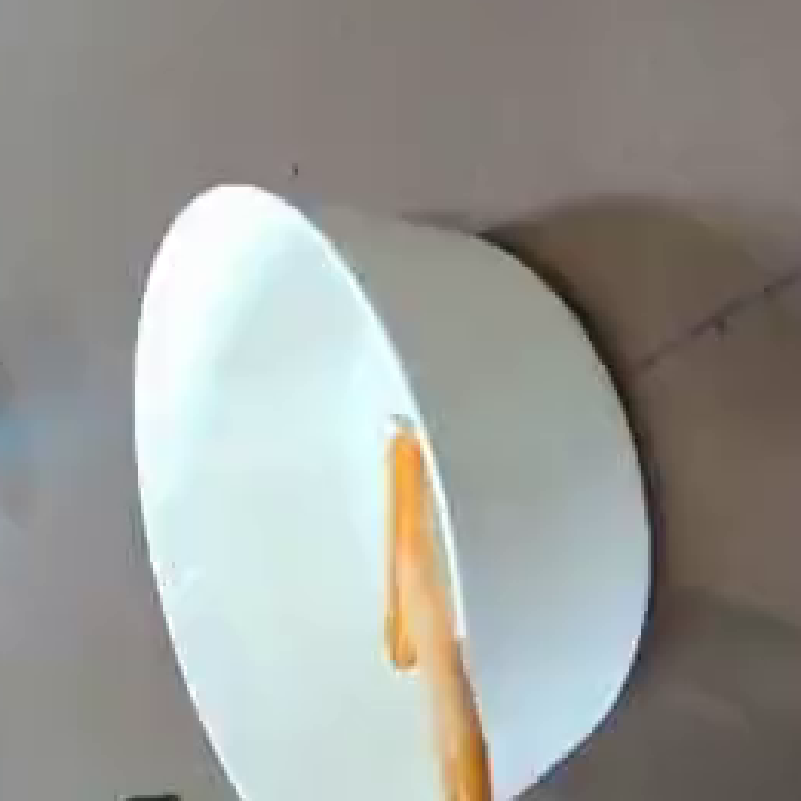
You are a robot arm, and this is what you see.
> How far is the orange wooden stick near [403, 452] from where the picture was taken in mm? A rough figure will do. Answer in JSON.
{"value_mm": 217}
